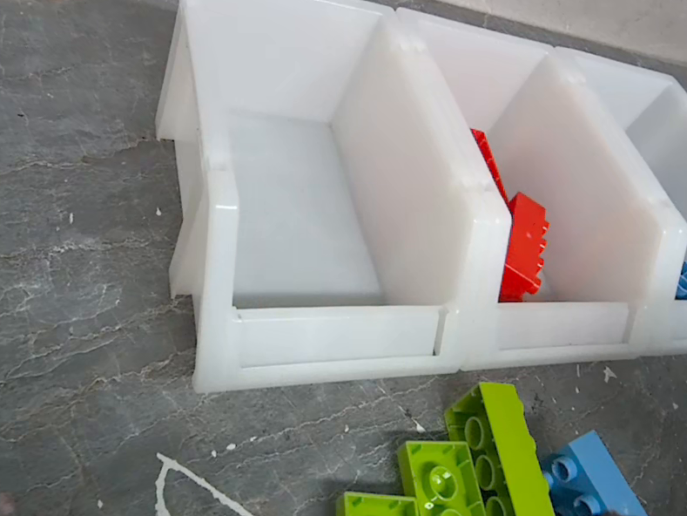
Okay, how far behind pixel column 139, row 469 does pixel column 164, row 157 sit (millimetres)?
86 mm
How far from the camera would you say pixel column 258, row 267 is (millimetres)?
285 mm
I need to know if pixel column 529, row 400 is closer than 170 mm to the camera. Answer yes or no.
No
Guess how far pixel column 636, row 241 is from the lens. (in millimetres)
317 mm
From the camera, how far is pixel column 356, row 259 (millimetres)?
316 mm
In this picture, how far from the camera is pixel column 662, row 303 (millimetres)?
317 mm
